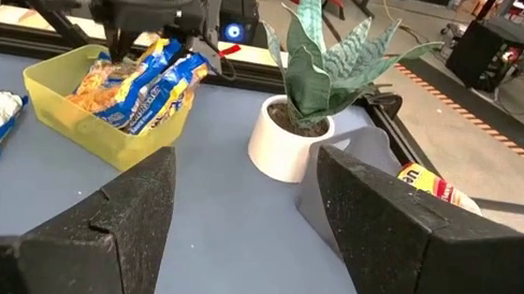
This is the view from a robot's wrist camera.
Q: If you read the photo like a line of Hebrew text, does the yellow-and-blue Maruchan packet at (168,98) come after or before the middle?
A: After.
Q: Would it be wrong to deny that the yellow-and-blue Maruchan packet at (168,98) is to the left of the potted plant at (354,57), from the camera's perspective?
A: Yes.
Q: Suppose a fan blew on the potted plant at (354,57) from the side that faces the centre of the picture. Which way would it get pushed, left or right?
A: Right.
